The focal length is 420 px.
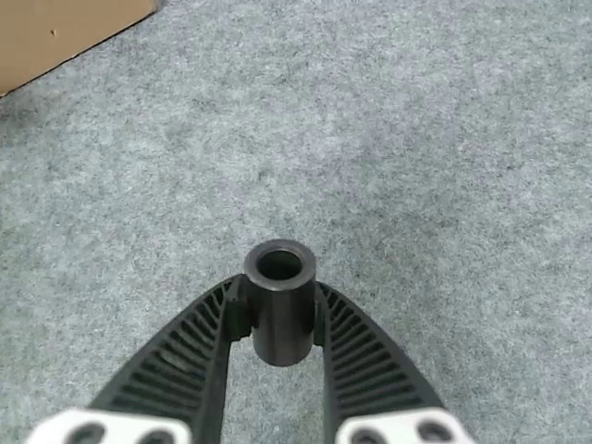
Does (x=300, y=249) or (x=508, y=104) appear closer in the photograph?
(x=300, y=249)

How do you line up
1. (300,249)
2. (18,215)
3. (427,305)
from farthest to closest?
(18,215) > (427,305) > (300,249)

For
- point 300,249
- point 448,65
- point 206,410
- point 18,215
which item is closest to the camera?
point 206,410

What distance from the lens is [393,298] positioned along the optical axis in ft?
0.75

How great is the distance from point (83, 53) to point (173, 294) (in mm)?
185

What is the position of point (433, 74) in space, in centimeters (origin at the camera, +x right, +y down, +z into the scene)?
(8.4, -9.7, 27.5)

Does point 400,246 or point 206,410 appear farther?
point 400,246

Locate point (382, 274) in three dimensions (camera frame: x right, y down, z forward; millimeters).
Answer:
(43, 29, 232)

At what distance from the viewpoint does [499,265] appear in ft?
0.76

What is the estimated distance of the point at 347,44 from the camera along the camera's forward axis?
284 millimetres

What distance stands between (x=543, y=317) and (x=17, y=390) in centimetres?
27.9

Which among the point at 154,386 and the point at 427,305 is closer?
the point at 154,386

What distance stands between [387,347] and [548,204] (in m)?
0.19

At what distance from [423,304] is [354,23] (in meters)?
0.20

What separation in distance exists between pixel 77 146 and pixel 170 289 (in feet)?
0.37

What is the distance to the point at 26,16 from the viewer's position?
245 millimetres

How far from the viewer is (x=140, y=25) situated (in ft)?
0.97

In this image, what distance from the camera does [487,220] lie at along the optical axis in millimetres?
241

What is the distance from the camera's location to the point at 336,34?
0.29 metres

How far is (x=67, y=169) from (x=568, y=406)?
30.8cm

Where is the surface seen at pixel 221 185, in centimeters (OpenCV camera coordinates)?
(-5.0, -2.2, 25.2)

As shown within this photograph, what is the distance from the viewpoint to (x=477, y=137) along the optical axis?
0.26m

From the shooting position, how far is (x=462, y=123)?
262 millimetres
